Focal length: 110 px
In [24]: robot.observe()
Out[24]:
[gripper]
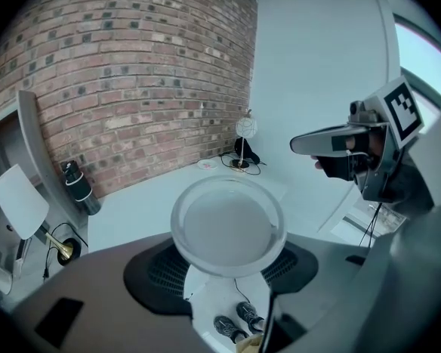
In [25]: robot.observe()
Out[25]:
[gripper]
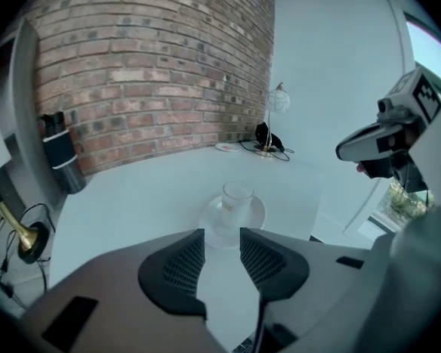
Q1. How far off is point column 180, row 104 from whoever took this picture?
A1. About 44.5 cm.

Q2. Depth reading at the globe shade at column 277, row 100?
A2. About 43.9 cm.

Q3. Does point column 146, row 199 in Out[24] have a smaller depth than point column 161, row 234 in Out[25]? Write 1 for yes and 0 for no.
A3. 0

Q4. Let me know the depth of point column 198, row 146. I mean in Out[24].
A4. About 77.9 cm.

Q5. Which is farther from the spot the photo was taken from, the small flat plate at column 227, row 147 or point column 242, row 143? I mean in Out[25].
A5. Point column 242, row 143.

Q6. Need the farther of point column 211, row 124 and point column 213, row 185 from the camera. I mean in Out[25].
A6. Point column 211, row 124.

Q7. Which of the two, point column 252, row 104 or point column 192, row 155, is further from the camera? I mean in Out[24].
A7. Point column 252, row 104.

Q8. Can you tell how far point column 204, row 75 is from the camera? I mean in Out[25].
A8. About 43.9 cm.

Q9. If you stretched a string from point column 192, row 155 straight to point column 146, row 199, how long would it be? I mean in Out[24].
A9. About 41.4 cm.

